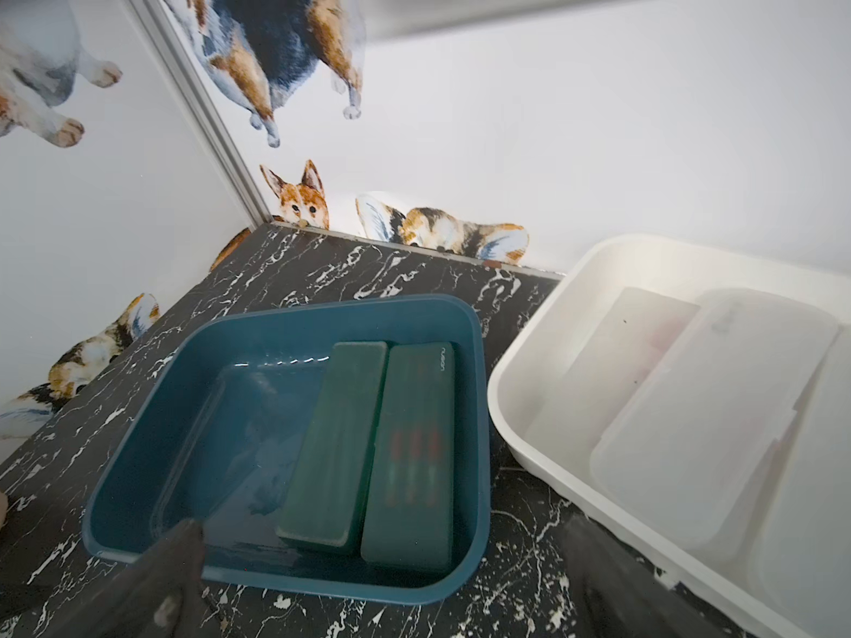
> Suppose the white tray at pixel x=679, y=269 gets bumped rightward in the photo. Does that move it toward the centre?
no
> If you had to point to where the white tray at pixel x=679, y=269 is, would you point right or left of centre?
right
